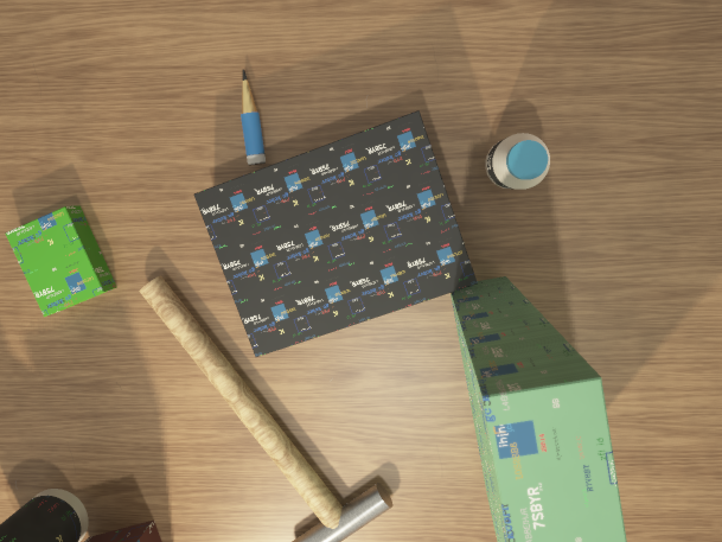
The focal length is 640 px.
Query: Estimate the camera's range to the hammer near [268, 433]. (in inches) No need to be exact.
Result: 24
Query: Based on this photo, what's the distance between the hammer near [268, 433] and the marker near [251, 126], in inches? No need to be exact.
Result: 11
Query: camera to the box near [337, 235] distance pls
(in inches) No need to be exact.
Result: 22
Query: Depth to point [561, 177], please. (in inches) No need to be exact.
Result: 23
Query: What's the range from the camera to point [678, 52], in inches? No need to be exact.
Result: 22
